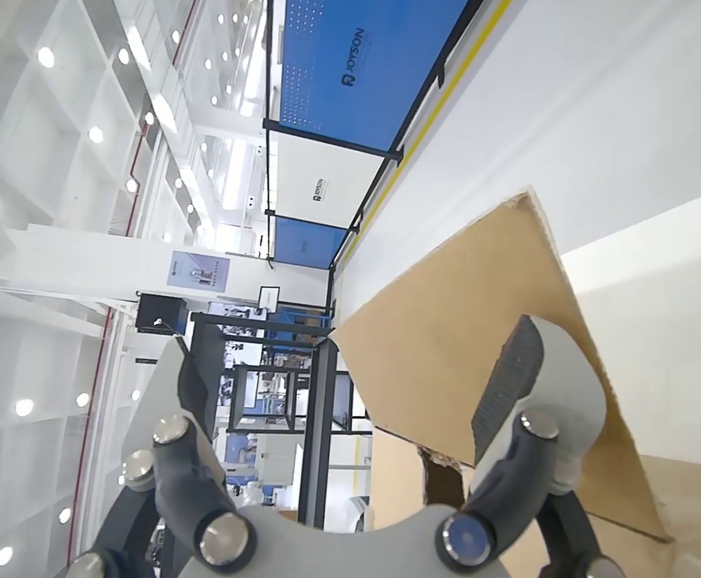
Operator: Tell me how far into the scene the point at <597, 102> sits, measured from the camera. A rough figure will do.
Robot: 102 centimetres
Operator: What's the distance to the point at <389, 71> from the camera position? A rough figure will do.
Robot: 217 centimetres
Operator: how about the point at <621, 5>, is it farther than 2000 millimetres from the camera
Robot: no
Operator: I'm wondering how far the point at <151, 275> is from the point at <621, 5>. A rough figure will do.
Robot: 409 centimetres
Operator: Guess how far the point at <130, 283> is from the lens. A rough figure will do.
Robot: 349 centimetres
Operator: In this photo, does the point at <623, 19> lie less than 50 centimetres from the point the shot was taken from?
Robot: no
